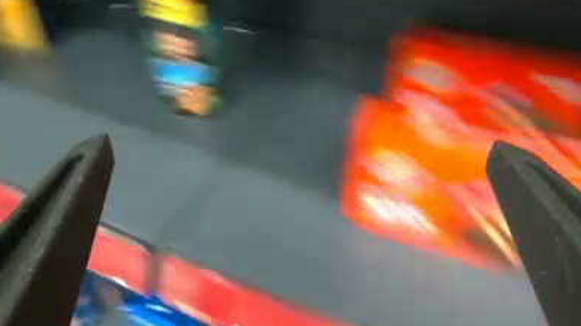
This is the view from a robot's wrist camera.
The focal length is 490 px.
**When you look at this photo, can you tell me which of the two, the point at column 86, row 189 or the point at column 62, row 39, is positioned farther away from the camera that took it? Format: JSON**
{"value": "point at column 62, row 39"}

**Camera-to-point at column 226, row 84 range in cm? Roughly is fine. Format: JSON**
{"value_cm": 56}

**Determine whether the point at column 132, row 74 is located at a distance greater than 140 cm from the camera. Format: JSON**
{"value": false}

